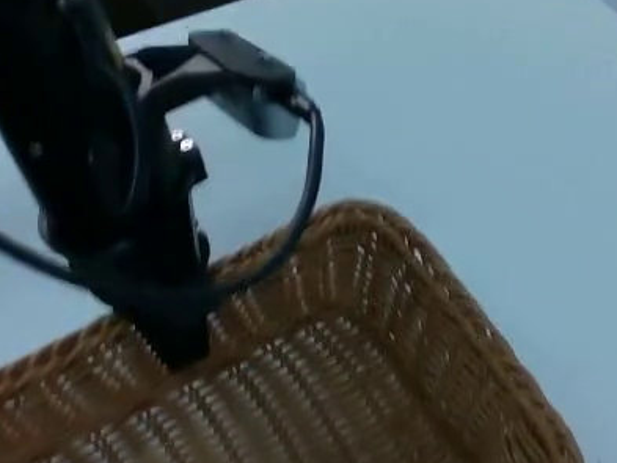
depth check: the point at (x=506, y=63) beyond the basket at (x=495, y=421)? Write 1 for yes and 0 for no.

1

